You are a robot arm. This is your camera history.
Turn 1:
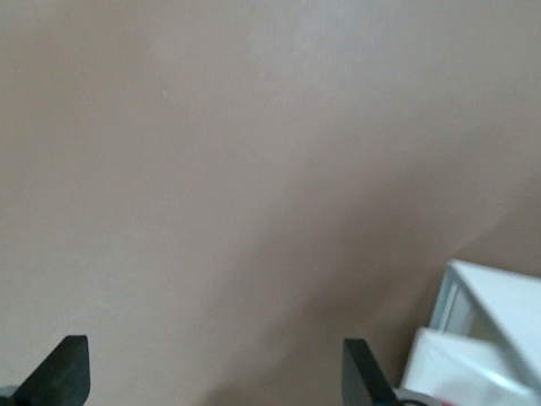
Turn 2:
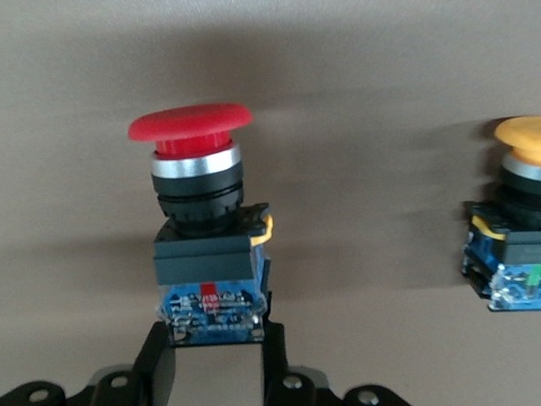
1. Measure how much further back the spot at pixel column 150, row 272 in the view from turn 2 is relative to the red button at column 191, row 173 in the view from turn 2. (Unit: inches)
2.9 inches behind.
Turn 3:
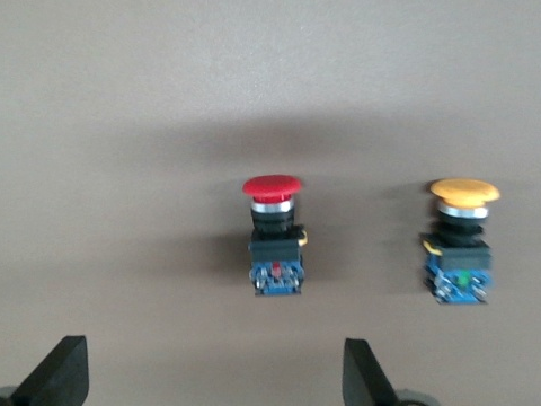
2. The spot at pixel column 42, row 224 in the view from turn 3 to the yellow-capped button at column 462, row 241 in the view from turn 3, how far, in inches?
Roughly 11.8 inches in a straight line.
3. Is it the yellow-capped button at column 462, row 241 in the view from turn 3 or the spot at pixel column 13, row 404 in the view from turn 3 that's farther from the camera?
The yellow-capped button at column 462, row 241 in the view from turn 3 is further away.
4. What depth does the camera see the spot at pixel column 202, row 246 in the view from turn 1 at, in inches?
About 18.8 inches from the camera.
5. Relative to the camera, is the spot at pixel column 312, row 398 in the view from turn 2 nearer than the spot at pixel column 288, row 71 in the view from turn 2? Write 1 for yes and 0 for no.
1
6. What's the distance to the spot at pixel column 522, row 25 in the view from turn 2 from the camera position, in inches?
About 7.0 inches.
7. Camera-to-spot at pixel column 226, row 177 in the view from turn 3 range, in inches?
It's about 12.2 inches away.
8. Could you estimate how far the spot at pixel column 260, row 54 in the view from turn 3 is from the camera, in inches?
Somewhere near 11.4 inches.
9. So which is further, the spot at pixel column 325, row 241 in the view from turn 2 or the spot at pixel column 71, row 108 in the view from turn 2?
The spot at pixel column 325, row 241 in the view from turn 2, it's more distant.
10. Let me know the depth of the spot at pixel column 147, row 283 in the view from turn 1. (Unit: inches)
Roughly 19.6 inches from the viewpoint.
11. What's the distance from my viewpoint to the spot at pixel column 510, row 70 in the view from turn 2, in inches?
Estimated at 7.2 inches.
